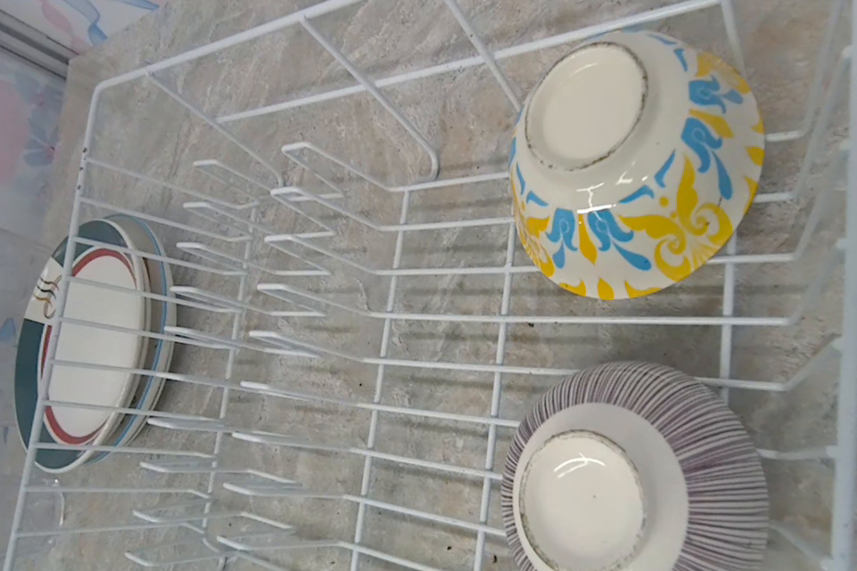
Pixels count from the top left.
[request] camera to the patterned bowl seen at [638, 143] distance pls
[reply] Its depth is about 23.2 centimetres.
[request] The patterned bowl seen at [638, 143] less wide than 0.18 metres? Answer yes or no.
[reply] yes
